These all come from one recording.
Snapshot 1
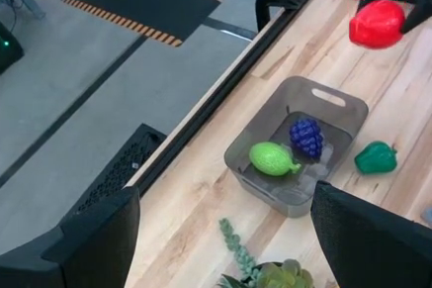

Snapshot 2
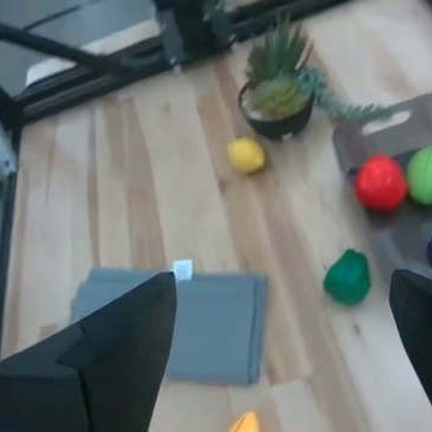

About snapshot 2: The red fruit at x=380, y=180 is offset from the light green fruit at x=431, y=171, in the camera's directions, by 0.052 m left, 0.009 m down and 0.004 m forward.
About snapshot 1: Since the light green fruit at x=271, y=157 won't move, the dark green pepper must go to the left in the image to meet it.
